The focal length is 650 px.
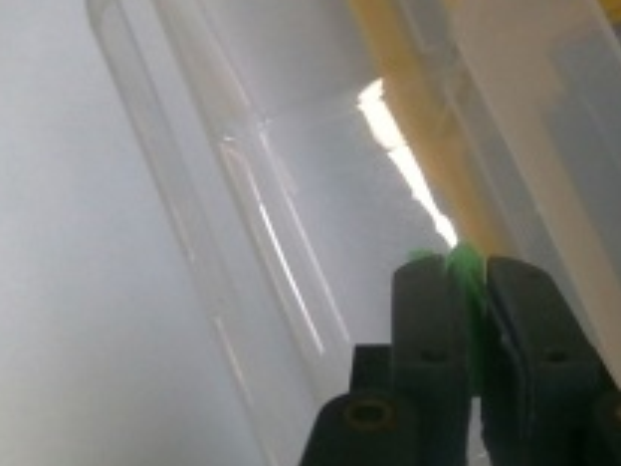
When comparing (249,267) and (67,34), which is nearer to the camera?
(249,267)

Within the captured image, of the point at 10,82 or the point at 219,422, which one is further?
the point at 10,82

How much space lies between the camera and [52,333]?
30.6 centimetres

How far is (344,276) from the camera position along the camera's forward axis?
0.30 meters

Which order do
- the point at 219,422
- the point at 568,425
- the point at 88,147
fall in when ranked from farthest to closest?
the point at 88,147 > the point at 219,422 > the point at 568,425

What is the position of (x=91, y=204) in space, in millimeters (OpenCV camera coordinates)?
(-99, -12, 317)

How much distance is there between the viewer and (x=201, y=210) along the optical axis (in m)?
0.31

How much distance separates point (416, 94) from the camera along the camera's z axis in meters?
0.30

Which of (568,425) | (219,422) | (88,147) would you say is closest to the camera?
(568,425)

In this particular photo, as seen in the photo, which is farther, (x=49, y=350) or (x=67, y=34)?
(x=67, y=34)

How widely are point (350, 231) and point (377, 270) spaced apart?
0.02m

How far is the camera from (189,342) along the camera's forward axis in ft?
0.98

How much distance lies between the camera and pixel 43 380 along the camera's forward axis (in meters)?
0.30

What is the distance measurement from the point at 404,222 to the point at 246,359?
96 millimetres

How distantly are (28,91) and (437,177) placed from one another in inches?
7.76

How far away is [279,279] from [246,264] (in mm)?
17

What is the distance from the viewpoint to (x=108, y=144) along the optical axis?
0.32 metres

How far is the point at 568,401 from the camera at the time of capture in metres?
0.07

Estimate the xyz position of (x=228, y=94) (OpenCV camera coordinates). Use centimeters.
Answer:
(-3.8, -6.6, 32.3)

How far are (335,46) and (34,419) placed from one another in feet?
0.72

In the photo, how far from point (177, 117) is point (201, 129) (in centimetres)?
1.3

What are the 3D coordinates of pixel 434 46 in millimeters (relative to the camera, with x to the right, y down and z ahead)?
(54, -81, 280)

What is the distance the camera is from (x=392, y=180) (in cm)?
30.7
